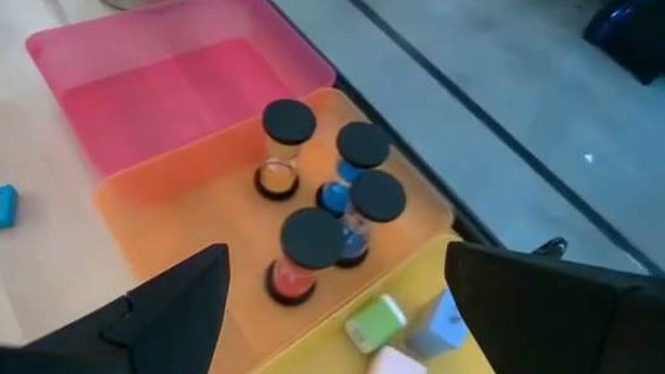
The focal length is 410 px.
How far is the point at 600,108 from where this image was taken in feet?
6.825

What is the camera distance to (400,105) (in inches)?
70.34

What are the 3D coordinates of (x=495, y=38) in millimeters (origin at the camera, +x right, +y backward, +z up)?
(856, -2218, 787)

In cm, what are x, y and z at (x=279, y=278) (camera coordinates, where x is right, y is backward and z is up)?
(-4.6, -34.9, -7.9)

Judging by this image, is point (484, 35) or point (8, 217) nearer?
point (8, 217)

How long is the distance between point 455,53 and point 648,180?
1.022m

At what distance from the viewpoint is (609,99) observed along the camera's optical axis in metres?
2.134

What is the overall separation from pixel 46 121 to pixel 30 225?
120 mm

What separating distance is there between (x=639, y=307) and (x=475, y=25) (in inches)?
97.14

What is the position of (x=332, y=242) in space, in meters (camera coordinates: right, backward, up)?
(0.000, -0.288, -0.039)

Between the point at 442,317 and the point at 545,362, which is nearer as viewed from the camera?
the point at 545,362

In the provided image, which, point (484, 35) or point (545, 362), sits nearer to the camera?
point (545, 362)

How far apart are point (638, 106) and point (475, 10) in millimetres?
960

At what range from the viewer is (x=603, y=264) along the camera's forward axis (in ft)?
5.119

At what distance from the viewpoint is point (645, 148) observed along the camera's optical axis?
78.13 inches

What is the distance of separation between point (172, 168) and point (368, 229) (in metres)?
0.179

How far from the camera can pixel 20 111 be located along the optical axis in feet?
1.299

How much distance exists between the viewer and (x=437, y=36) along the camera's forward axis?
6.959 ft

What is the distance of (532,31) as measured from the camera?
232.9cm

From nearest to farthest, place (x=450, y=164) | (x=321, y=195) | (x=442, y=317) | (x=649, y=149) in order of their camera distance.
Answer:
(x=442, y=317)
(x=321, y=195)
(x=450, y=164)
(x=649, y=149)

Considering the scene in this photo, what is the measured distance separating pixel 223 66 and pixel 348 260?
0.286 meters

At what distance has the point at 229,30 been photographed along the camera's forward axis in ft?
1.686

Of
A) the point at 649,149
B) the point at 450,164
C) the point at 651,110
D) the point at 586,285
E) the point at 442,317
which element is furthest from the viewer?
the point at 651,110
